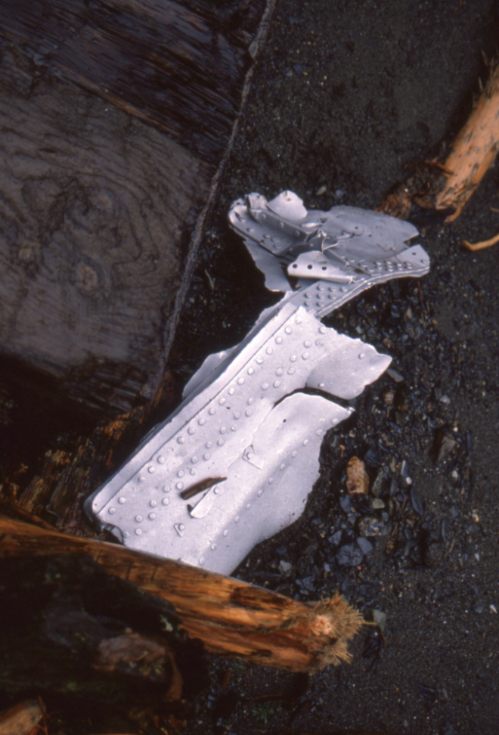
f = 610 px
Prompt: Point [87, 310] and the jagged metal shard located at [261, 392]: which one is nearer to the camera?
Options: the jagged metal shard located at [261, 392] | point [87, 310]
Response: point [87, 310]

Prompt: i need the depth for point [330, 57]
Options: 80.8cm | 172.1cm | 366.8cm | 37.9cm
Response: 80.8cm

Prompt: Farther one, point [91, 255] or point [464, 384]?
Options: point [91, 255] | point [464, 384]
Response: point [464, 384]

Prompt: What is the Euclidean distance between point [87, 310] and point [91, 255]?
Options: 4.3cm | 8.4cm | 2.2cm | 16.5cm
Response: 4.3cm

